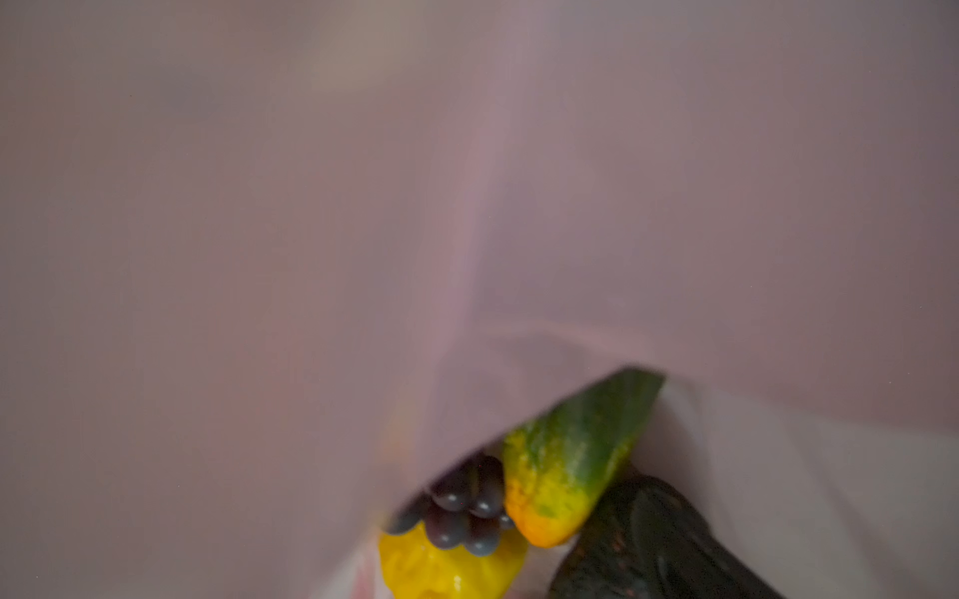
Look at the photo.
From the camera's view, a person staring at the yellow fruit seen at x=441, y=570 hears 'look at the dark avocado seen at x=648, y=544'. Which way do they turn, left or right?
right
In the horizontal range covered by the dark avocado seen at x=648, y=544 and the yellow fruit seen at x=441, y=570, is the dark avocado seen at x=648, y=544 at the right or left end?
right
